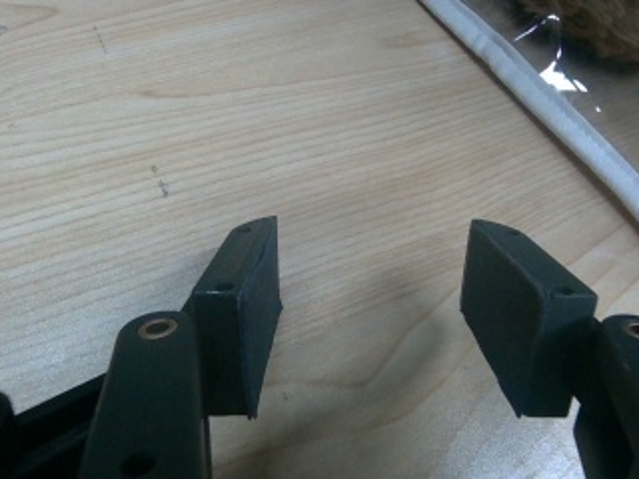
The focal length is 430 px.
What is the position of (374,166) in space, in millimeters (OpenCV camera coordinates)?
(17, -23, 135)

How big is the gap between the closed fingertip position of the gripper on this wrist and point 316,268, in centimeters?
1.5

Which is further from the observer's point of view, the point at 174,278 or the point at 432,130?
the point at 432,130

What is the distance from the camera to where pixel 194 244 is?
115 mm

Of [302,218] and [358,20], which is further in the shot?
[358,20]

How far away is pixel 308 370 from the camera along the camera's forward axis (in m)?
0.103

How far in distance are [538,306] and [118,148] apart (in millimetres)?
117

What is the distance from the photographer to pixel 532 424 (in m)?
0.102

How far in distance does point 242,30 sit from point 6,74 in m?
0.077

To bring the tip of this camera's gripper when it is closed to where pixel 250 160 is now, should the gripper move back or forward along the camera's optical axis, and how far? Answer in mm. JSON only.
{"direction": "forward", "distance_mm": 19}

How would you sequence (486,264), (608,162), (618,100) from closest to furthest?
(486,264) < (608,162) < (618,100)

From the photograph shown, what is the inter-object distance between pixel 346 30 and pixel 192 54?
0.194 feet

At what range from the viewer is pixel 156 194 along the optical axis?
0.121 metres

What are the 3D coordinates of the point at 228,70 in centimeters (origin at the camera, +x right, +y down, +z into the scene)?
(-3.1, -5.8, 14.8)

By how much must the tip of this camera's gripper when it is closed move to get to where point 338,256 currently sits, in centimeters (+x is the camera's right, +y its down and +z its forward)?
(-0.9, -0.2, 0.6)

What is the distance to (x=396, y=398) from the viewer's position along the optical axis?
4.00 inches

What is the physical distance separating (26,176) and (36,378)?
0.056m

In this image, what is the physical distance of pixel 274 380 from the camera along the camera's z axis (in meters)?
0.101

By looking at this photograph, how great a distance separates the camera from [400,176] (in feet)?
0.441

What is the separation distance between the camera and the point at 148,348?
64mm

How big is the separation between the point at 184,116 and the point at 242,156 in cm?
2.4

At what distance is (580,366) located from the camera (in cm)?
6.9

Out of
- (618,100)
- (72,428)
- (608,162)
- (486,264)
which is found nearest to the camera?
(72,428)

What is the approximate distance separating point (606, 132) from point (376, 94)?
0.283ft

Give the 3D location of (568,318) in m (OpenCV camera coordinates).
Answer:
(0.040, 0.013, 0.068)

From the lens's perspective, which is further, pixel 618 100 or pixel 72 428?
pixel 618 100

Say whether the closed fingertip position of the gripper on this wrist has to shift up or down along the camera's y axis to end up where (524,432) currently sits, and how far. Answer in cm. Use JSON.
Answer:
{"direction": "down", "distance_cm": 3.9}
